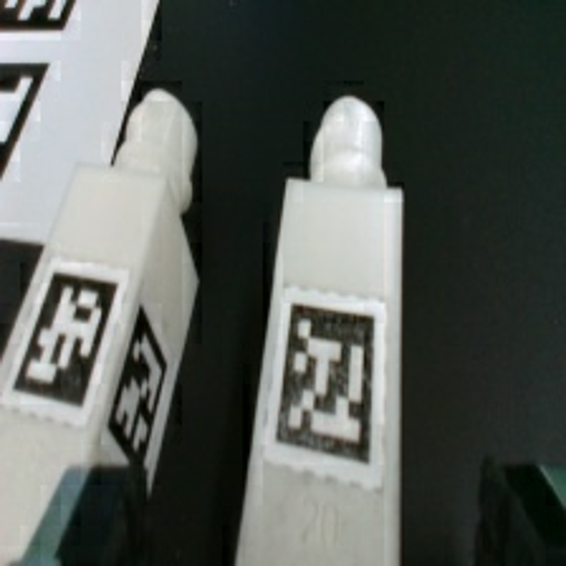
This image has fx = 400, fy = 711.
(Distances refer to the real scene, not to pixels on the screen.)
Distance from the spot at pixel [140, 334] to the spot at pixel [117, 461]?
1.9 cm

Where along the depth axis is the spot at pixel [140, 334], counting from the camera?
10.6 cm

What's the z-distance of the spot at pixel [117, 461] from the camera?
9.9 cm

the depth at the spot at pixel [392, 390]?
8.5 cm

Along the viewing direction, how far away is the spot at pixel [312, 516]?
7.8 cm

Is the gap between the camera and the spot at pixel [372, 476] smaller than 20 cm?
yes

